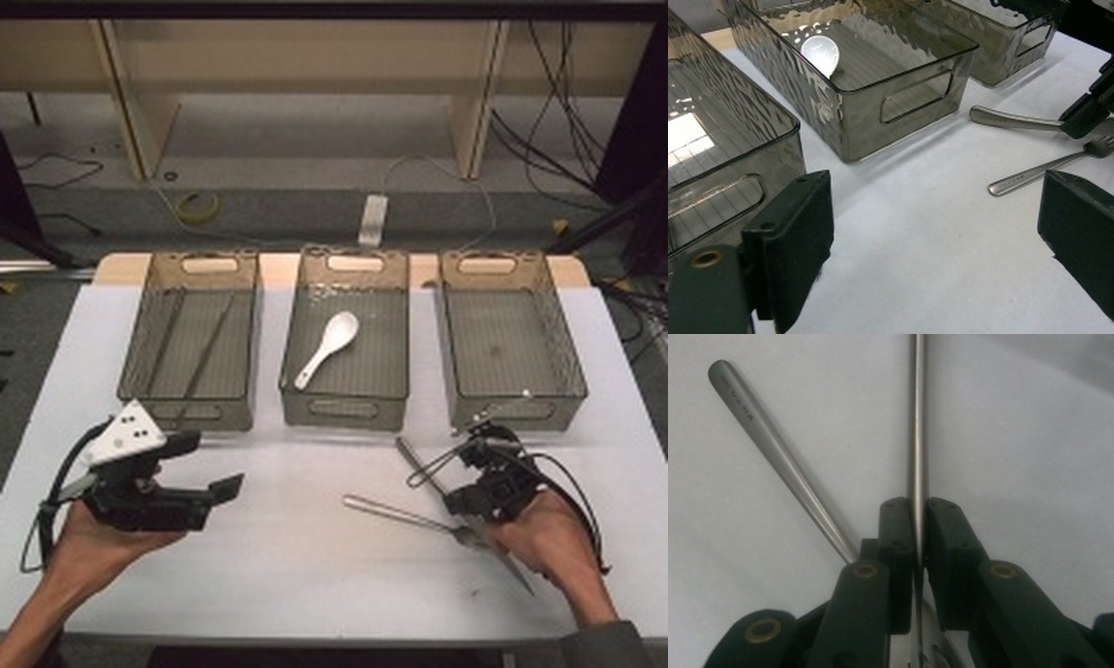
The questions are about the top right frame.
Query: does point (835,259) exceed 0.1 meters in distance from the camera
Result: yes
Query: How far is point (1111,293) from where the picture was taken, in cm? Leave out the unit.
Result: 6.6
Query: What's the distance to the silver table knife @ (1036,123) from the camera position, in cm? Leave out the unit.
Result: 30.9
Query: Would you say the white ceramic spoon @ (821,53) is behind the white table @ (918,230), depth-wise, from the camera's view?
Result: yes
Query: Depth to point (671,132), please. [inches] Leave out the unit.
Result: 11.0
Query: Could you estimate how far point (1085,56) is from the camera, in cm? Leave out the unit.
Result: 45.0
